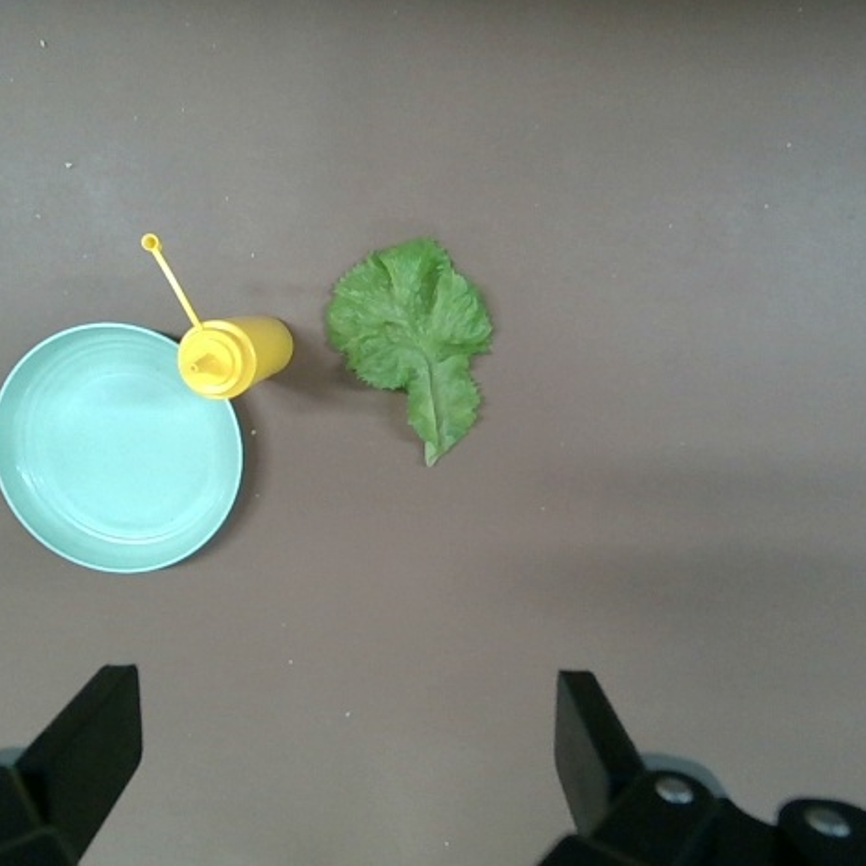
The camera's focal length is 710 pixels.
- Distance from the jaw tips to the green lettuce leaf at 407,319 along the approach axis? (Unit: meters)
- Approx. 0.392 m
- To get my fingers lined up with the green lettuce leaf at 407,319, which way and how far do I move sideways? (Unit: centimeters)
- Right: 1.9 cm
